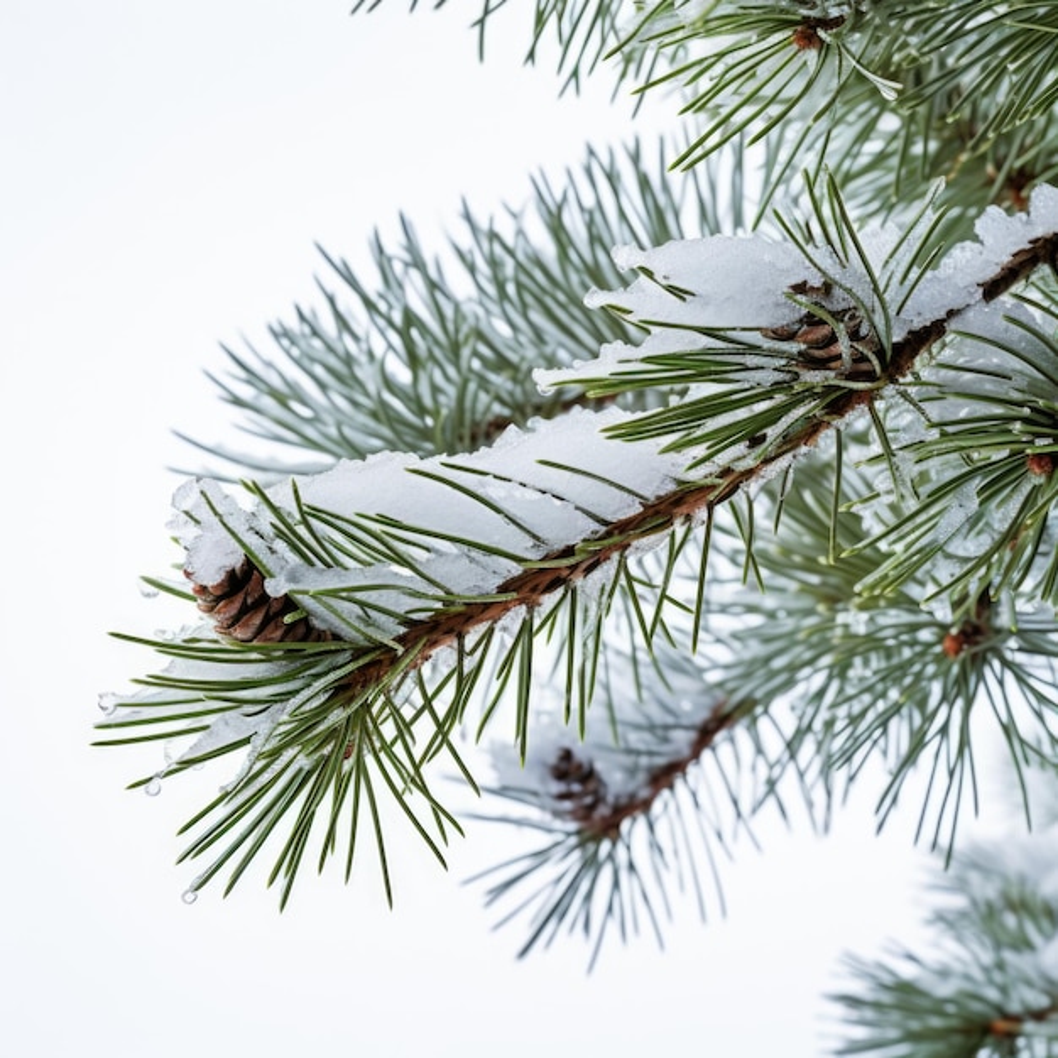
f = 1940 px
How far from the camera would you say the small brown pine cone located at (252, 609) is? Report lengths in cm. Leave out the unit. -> 49.0
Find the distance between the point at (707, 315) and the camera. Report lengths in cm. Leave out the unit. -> 50.4
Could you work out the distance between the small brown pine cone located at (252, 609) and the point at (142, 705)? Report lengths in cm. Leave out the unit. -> 3.8
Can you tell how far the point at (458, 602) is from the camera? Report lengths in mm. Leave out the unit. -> 503
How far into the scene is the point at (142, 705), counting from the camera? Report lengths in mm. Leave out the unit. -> 494
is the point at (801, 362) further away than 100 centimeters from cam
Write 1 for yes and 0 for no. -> 0
